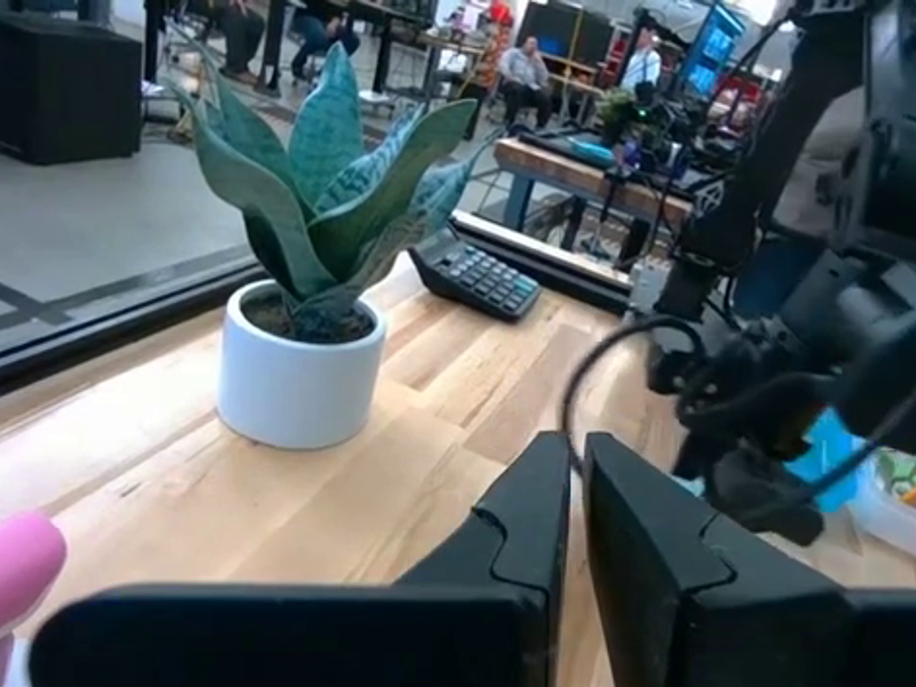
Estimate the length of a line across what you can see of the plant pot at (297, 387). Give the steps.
Real size ~ 9.2 cm
Edge pixels: (223, 354), (374, 384)
Size in pixels = sqrt((374 - 223)**2 + (384 - 354)**2) = 154 px
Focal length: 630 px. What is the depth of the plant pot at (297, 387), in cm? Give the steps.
Distance from the camera = focal length * real size / size in pixels = 630 * 9.2 / 154 = 37.6 cm
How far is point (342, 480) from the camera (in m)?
0.38
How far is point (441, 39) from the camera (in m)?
4.36
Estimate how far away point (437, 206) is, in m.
0.37
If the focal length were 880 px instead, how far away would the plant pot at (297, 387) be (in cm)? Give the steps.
Distance from the camera = focal length * real size / size in pixels = 880 * 9.2 / 154 = 52.6 cm
